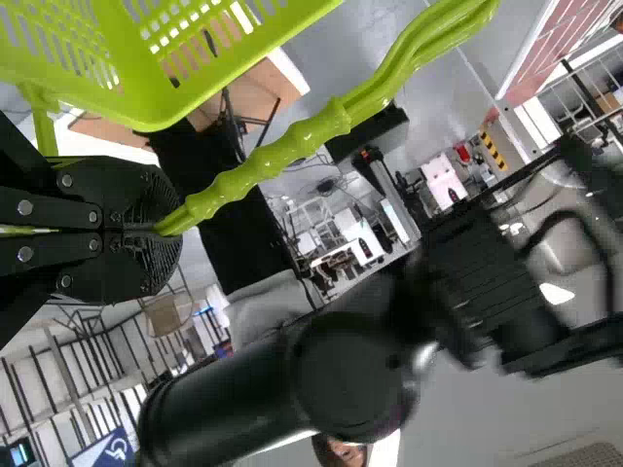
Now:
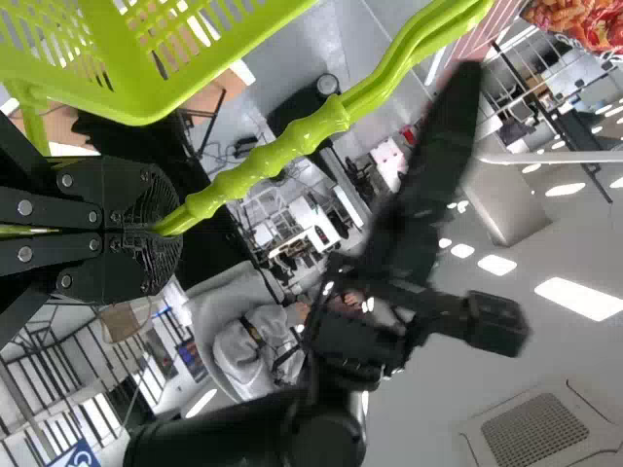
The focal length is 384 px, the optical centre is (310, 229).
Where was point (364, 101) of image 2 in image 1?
moved
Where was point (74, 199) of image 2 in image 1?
on the gripper
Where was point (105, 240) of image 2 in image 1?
on the gripper
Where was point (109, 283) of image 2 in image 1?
on the gripper
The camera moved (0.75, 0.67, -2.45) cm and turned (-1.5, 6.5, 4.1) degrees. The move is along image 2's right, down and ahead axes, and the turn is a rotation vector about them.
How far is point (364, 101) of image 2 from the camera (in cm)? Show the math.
Match in image 1: it moved, so can't triangulate
Depth ≈ 18.6 cm
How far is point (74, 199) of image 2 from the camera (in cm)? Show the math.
Match in image 1: it moves with the camera, so can't triangulate
Depth ≈ 15.5 cm
